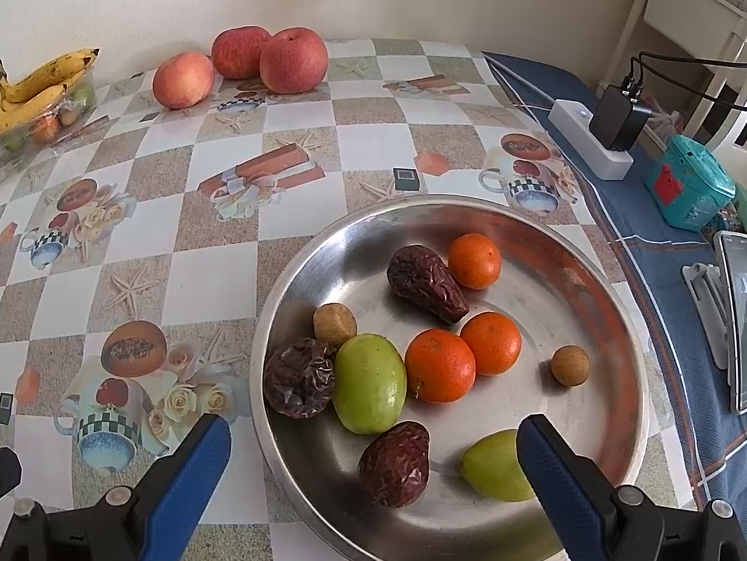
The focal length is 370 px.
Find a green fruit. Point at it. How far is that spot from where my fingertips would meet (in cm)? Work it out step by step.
Where the fingertips would meet: pixel (373, 417), depth: about 12.9 cm
Green fruit: pixel (371, 373), depth: about 17.1 cm
Ahead = object depth - fingertip depth = 17.1 - 12.9 = 4.2 cm
Right of the fingertips: about -0.1 cm
Down from the fingertips: about -0.9 cm
Distance = sqrt(ahead^2 + right^2 + down^2) = sqrt(4.2^2 + (-0.1)^2 + (-0.9)^2) = 4.3 cm
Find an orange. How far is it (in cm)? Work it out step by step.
Position in the image: (441, 370)
Edges: (437, 329), (443, 401)
Apparent size = sqrt((443 - 437)^2 + (401 - 329)^2) = 72 px
True size: about 3.6 cm
Depth = focal length * true size / apparent size = 370 * 3.6 / 72 = 18.5 cm
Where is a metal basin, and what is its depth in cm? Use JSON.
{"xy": [455, 540], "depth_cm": 16.0}
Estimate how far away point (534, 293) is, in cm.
23.6
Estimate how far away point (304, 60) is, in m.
0.303
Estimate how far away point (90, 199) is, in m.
0.260
